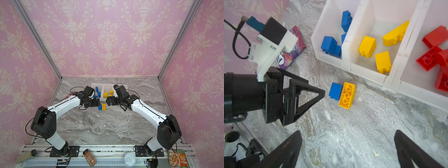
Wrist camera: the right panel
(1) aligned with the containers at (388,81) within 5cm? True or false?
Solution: False
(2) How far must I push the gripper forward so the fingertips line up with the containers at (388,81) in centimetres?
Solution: Still 12.3cm.
